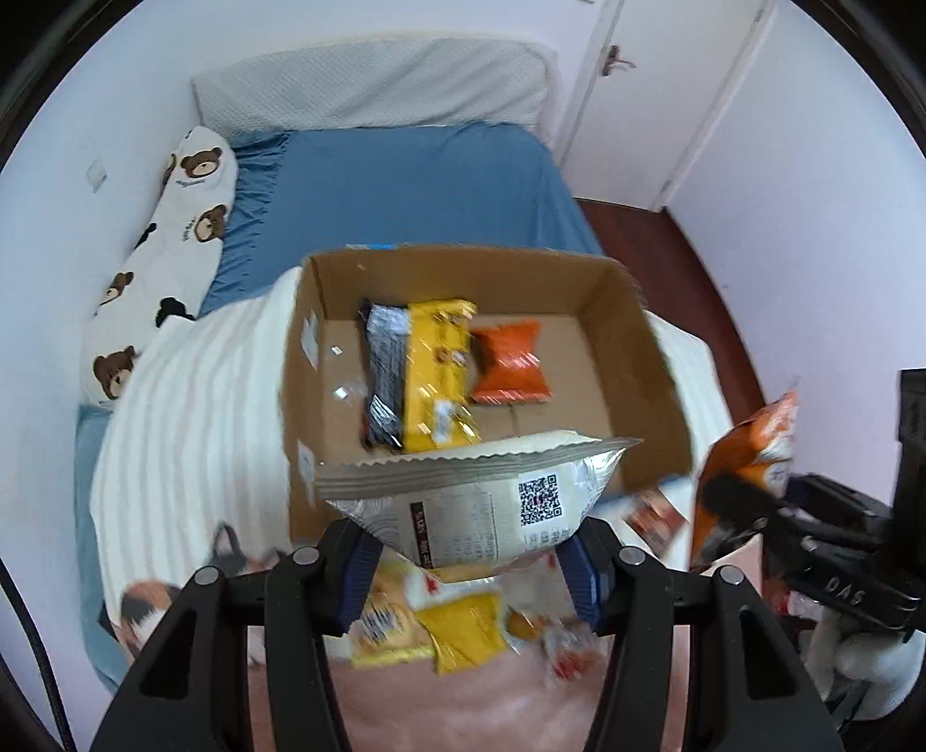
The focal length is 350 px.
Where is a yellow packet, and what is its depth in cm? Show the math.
Location: (438, 421)
Edge pixels: (406, 376), (466, 375)
Span in the image = √((466 − 406)² + (376 − 375)²) = 60 px
Physical span ≈ 5.7 cm
Depth = focal length × physical span ÷ span in the image = 350 × 5.7 ÷ 60 = 33.2 cm
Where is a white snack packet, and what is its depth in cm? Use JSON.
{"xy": [487, 505], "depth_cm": 8.2}
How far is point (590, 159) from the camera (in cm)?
160.7
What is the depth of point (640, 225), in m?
1.80
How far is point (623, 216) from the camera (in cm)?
180.2
